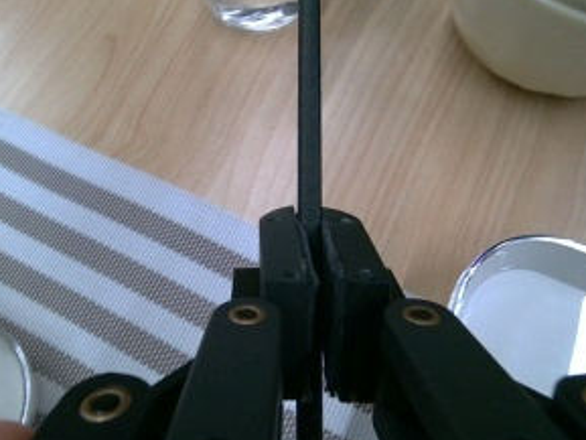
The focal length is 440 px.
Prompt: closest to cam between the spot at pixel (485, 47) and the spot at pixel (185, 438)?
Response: I'd say the spot at pixel (185, 438).

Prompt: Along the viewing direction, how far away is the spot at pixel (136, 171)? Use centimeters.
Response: It's roughly 19.8 cm from the lens.

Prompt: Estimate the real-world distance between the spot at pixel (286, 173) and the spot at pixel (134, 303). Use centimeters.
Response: Around 8.5 cm.

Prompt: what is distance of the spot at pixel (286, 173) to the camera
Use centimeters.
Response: 19.7 cm or so.

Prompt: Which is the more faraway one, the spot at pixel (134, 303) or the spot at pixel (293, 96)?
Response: My answer is the spot at pixel (293, 96).

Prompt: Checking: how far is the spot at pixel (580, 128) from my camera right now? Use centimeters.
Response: Approximately 20.1 cm.

